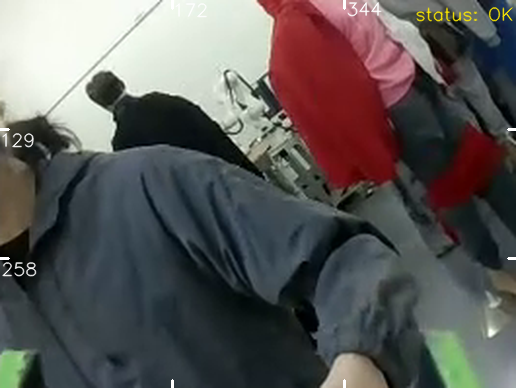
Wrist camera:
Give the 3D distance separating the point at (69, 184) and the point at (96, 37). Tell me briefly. Roughly 4.747 m in a straight line.
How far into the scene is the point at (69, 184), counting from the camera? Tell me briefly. 0.855 m, roughly.
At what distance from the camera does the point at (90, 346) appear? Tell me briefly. Roughly 0.818 m from the viewpoint.
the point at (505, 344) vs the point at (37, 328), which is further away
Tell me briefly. The point at (505, 344) is more distant.
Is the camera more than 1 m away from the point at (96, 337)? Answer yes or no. No
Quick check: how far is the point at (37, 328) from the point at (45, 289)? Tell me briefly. That's roughly 0.051 m.
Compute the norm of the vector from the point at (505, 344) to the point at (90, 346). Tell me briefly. It comes to 2.434 m.
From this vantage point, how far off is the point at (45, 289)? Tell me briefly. Approximately 0.847 m.
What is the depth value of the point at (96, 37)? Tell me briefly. The point at (96, 37) sits about 5.335 m away.
